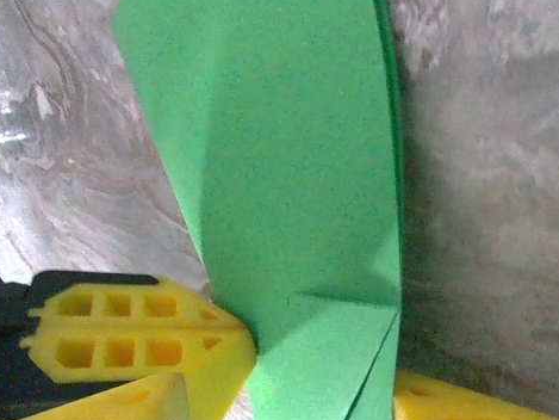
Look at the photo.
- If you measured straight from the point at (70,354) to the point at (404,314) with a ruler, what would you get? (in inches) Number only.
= 3.5
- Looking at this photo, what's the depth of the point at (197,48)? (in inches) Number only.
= 5.0
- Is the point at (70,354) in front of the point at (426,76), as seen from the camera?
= no
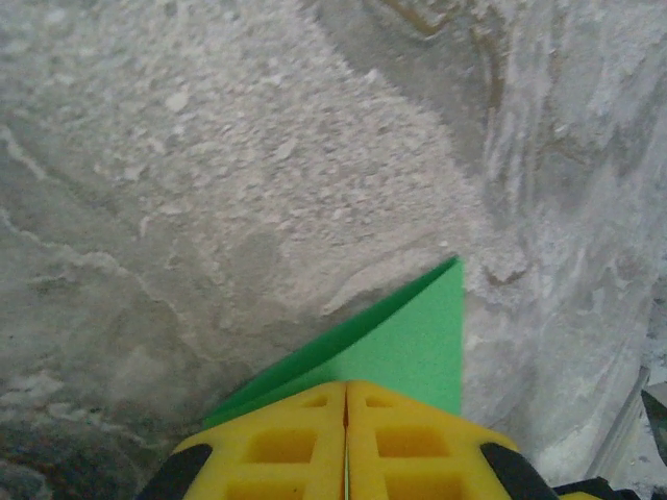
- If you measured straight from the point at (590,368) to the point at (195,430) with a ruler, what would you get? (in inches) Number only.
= 12.7
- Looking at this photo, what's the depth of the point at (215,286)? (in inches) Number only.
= 3.1
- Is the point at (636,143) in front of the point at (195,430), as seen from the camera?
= no
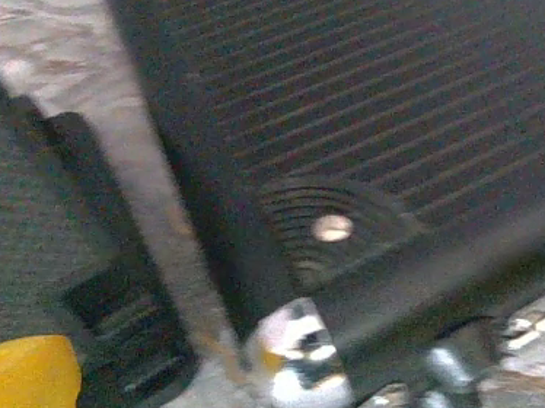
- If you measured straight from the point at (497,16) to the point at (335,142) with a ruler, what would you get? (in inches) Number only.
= 2.1
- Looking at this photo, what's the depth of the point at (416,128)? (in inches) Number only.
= 4.5
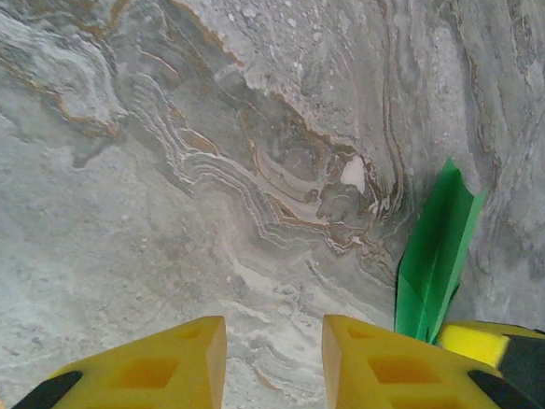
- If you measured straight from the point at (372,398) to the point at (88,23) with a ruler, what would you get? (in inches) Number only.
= 4.8
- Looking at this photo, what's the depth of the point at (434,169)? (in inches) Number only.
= 9.9
